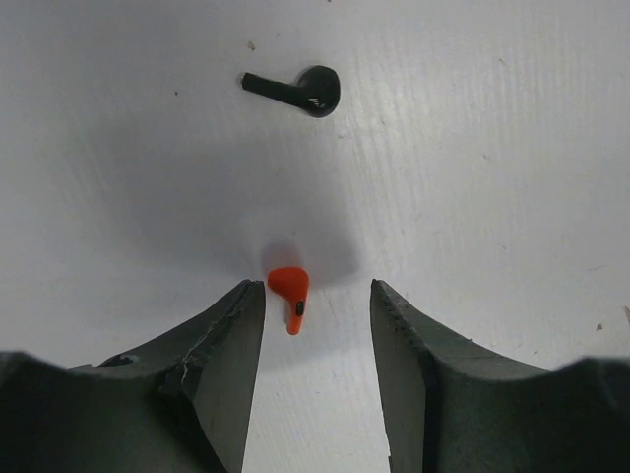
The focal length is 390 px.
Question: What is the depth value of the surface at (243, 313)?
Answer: Roughly 4.3 in

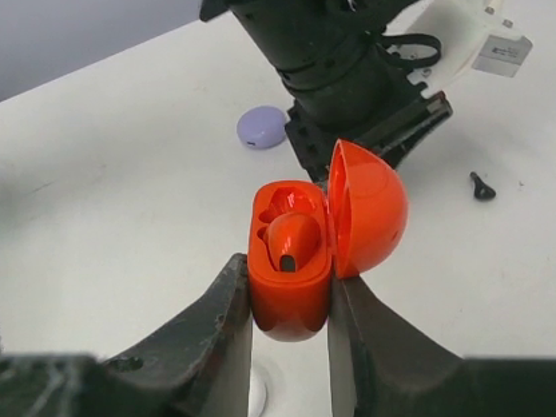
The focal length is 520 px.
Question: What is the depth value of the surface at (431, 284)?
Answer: Roughly 14.3 in

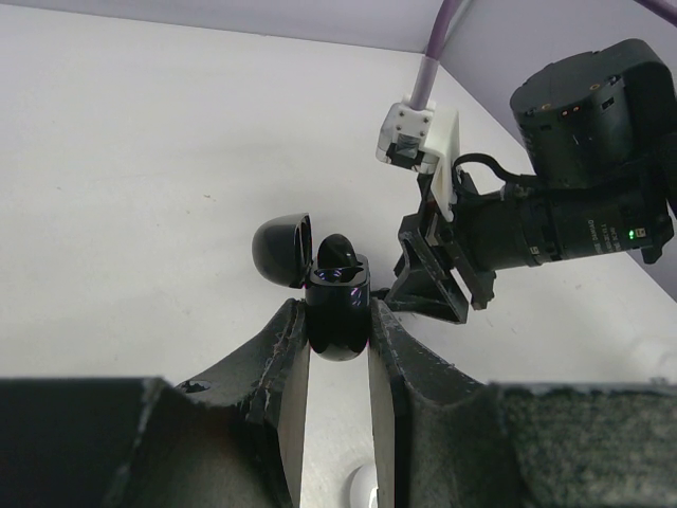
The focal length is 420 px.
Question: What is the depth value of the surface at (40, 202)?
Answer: Roughly 12.1 in

